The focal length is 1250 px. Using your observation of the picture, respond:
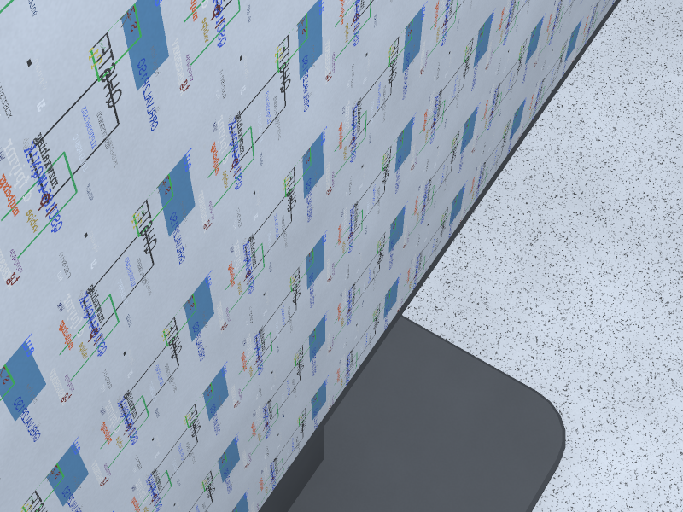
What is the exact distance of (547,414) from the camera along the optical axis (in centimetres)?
57.6

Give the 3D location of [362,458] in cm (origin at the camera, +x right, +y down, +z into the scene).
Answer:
(0.9, 9.2, 56.5)

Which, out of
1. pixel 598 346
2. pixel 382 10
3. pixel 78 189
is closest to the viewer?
pixel 78 189

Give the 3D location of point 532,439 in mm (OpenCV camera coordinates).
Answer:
(87, 84, 570)

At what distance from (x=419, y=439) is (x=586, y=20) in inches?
7.95

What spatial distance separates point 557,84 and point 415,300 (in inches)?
5.04

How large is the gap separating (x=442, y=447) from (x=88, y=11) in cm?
40.0

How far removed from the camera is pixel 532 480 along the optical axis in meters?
0.560

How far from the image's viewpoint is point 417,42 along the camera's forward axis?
353 millimetres

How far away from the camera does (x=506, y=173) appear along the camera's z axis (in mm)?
656

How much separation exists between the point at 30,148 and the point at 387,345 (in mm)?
402

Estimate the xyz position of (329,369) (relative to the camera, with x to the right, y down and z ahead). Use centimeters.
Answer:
(-0.4, 4.1, 44.9)

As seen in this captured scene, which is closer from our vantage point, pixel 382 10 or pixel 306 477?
pixel 382 10

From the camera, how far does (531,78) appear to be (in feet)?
1.668

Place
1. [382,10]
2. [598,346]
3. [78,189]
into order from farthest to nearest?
[598,346] > [382,10] > [78,189]

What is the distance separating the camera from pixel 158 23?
0.719ft

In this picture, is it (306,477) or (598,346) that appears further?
(598,346)

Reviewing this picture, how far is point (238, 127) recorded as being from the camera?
0.272 metres

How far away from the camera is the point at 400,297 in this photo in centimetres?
49.4

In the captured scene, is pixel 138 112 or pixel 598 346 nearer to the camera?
pixel 138 112

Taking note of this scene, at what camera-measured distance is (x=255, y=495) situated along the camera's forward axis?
44.5cm

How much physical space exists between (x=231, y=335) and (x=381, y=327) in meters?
0.160

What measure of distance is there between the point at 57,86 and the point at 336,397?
295 mm
